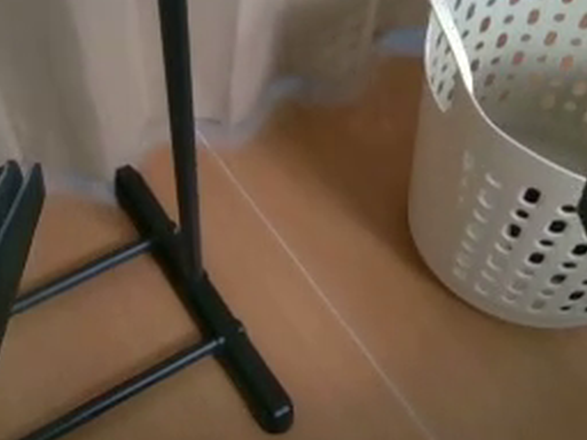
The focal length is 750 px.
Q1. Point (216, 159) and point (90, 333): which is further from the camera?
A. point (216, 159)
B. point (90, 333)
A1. A. point (216, 159)

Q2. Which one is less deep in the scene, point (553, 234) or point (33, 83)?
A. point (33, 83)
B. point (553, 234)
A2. B. point (553, 234)

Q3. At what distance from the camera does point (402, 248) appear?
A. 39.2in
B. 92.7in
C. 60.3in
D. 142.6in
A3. A. 39.2in

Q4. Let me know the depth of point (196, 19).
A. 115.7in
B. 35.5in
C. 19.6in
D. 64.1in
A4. B. 35.5in

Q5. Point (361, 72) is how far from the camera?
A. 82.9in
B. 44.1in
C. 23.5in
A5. B. 44.1in

